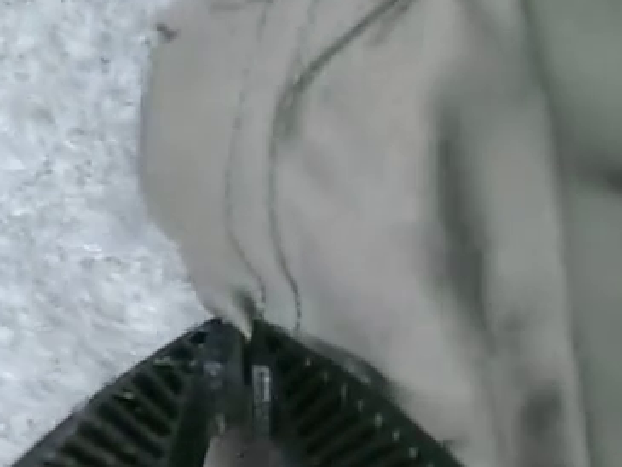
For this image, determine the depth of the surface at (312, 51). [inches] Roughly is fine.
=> 5 in.
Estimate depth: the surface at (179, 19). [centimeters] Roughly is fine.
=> 12 cm.
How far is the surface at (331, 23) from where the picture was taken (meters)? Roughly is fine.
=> 0.11 m.
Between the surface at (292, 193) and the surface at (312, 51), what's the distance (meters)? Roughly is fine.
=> 0.02 m.
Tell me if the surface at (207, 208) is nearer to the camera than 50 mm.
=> No.
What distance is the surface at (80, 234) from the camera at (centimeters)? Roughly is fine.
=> 14 cm.
